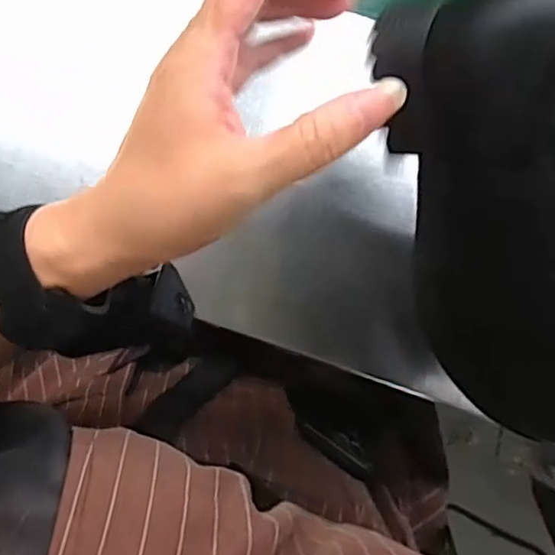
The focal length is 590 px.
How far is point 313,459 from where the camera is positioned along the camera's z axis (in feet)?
1.294

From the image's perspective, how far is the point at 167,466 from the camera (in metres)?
0.229

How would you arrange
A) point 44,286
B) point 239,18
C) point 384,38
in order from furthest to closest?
point 384,38
point 44,286
point 239,18

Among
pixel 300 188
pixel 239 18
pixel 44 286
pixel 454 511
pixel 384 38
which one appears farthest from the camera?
pixel 454 511

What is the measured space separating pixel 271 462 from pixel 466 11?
0.836 ft

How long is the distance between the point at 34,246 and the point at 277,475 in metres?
0.203

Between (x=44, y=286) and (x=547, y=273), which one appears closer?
(x=44, y=286)

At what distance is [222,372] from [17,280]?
0.218 meters

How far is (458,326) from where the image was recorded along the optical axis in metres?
0.294

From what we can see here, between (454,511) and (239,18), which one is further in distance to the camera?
(454,511)

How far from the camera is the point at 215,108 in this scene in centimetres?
19.9

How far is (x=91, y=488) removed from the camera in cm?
20.8

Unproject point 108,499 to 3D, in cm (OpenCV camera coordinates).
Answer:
(-5.8, 7.1, 20.8)

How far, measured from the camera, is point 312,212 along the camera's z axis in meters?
0.417

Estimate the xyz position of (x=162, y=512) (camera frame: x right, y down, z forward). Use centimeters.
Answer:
(-4.0, 7.4, 21.2)

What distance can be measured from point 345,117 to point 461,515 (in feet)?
1.722

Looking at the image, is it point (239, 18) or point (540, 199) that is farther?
point (540, 199)

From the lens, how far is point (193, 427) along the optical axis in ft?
1.196

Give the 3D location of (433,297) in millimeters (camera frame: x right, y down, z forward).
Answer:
(67, 5, 293)

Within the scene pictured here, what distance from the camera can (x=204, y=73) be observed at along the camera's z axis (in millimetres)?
195

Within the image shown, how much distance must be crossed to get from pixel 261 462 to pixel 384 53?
0.228 metres

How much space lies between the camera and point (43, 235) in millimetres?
221

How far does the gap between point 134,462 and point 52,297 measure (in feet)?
0.219
